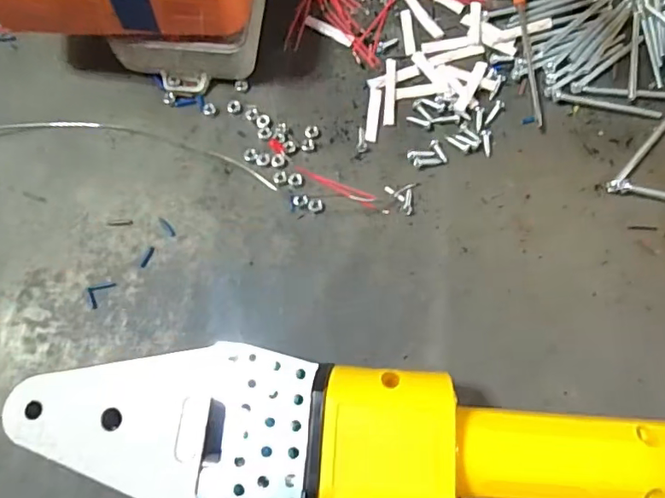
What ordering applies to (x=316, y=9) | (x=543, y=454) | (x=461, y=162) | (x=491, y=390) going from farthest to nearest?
(x=316, y=9), (x=461, y=162), (x=491, y=390), (x=543, y=454)

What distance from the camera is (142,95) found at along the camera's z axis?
0.284 meters

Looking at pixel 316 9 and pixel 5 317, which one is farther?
pixel 316 9

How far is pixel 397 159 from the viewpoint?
27.3cm

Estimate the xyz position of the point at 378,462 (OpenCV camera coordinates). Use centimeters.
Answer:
(1.7, 7.6, 18.7)

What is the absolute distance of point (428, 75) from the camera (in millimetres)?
286

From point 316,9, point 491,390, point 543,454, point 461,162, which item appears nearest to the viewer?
point 543,454

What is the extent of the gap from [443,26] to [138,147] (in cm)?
18.1

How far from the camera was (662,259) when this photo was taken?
10.01 inches

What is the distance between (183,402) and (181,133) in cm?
13.9

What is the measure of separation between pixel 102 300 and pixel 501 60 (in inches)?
9.57

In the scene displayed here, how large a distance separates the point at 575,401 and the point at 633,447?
0.048 metres

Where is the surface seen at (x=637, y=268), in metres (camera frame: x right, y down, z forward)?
(0.149, 0.009, 0.254)

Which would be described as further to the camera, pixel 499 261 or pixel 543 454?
pixel 499 261

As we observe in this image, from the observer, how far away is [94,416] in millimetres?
223

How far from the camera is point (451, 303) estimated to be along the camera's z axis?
25.1 centimetres

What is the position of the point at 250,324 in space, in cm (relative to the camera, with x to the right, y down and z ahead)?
(-3.9, 3.6, 25.0)

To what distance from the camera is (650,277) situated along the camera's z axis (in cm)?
25.2

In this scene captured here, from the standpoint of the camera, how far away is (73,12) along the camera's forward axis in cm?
23.9

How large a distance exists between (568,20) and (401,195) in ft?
0.464

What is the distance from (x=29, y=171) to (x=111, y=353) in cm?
10.9

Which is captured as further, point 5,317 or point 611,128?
point 611,128

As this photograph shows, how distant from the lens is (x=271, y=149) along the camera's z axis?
27.2cm
